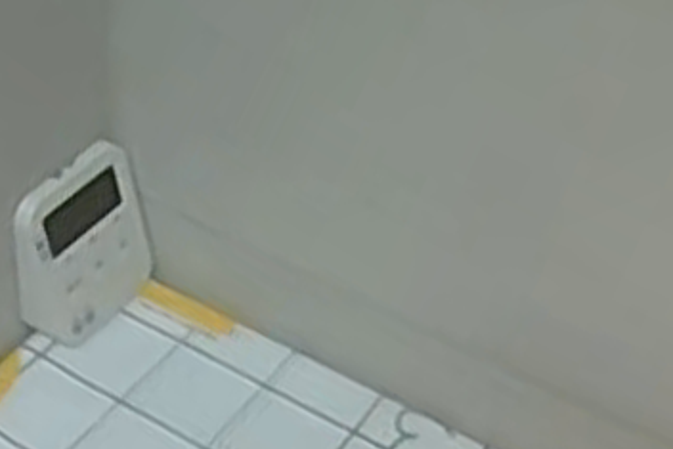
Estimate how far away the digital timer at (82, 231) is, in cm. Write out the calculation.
Edge pixels: (82, 152), (82, 342)
True span ≈ 9.0 cm
Apparent span = 342 - 152 = 190 px
Focal length ≈ 1400 px
Distance = focal length × true span / apparent span = 1400 × 9.0 / 190 = 66.3 cm
